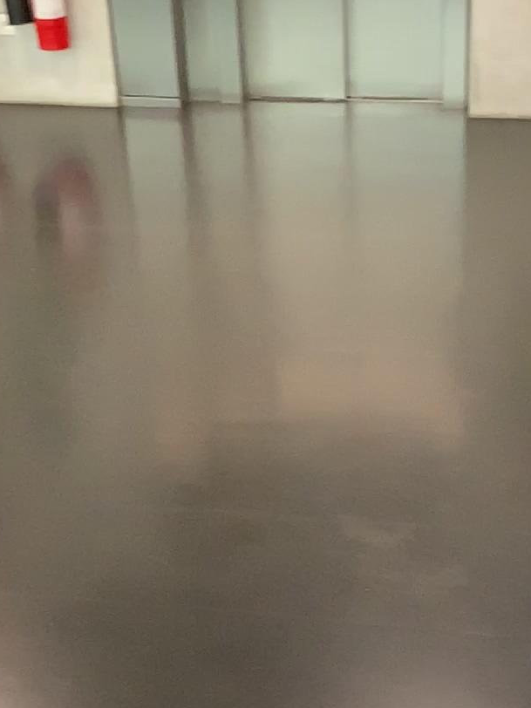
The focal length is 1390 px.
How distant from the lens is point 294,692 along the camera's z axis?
2444 mm

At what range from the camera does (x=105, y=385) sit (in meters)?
3.64

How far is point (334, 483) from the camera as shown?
10.2 ft

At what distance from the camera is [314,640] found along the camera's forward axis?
2.58 m

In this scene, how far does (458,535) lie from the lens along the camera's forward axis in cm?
288

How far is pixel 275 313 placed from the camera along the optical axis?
4.02 m

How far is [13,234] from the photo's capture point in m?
4.74

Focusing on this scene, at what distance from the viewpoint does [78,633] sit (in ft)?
8.67
